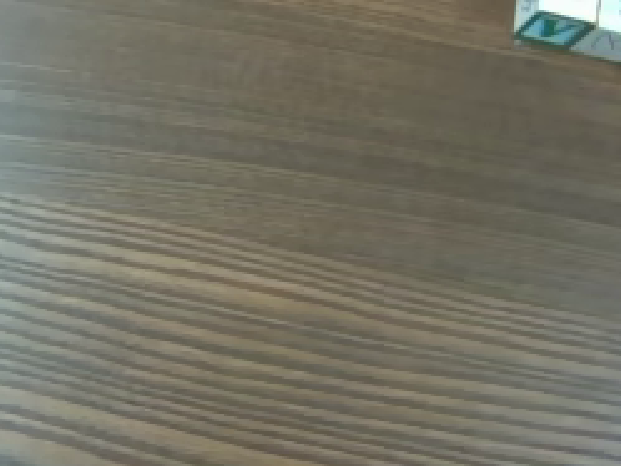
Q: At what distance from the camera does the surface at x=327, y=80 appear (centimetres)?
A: 40.6 cm.
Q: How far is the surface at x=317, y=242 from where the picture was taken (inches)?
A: 15.3 in.
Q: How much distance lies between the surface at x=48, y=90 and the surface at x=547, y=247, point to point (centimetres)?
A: 25.4 cm.
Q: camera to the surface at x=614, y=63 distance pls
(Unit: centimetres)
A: 43.7 cm.
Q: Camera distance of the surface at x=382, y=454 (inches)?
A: 14.7 in.
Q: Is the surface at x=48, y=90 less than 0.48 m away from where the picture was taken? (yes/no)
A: Yes.
